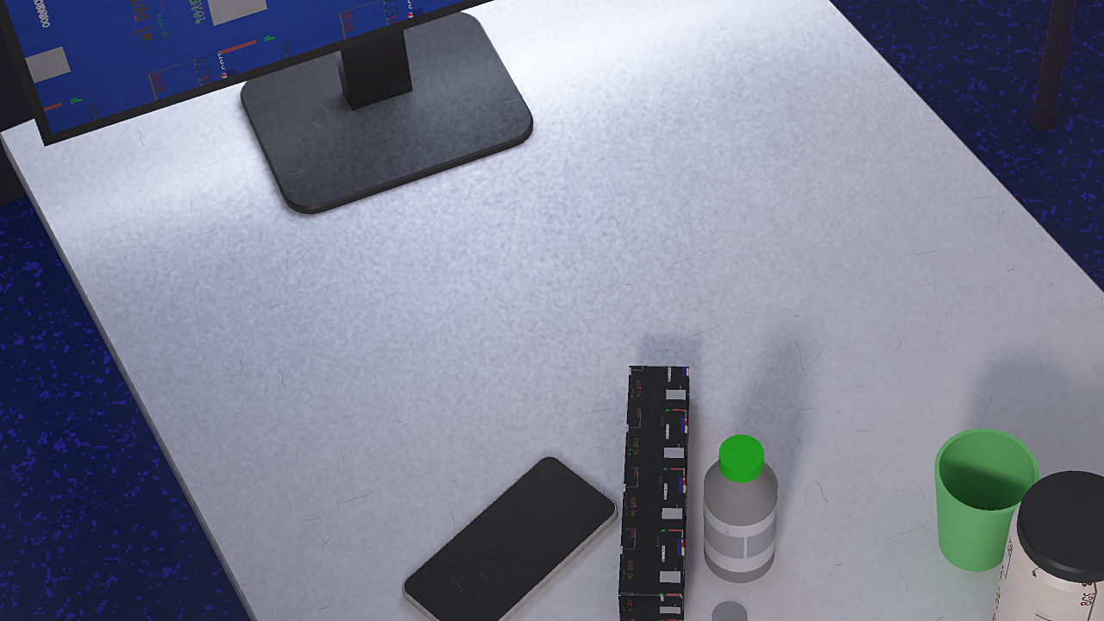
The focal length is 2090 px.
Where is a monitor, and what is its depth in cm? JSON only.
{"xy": [295, 114], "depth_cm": 177.1}
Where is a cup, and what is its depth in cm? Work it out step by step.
Location: (981, 484)
Opposite edges: (946, 558), (1003, 432)
Span in pixels = √((1003 − 946)² + (558 − 432)²) = 138 px
Actual span ≈ 10.0 cm
Depth = focal length × actual span / span in pixels = 2090 × 10.0 / 138 = 151.4 cm
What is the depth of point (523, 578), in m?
1.478
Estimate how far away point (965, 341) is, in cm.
159.4
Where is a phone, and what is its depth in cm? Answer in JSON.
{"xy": [511, 546], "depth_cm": 149.5}
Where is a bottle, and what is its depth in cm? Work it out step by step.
Location: (740, 511)
Opposite edges: (704, 508), (776, 508)
Span in pixels = 776 − 704 = 72 px
Actual span ≈ 4.9 cm
Depth = focal length × actual span / span in pixels = 2090 × 4.9 / 72 = 142.2 cm
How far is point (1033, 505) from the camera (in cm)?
133.9
